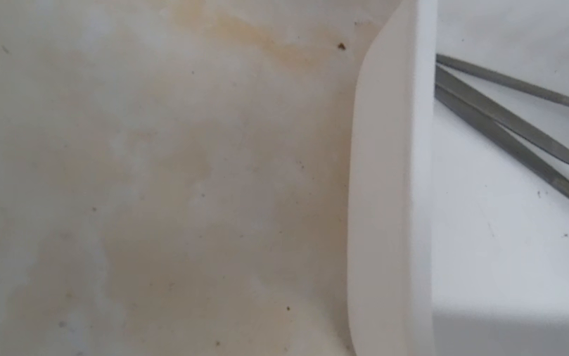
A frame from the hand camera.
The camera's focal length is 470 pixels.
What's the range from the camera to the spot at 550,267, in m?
About 0.192 meters from the camera.
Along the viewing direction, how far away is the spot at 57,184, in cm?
Roughly 14.1 centimeters from the viewpoint.
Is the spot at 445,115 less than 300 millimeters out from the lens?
yes
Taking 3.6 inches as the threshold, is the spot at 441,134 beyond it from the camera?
yes
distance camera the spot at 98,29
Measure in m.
Roughly 0.152 meters.
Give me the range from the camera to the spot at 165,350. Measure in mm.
Close to 141 millimeters.
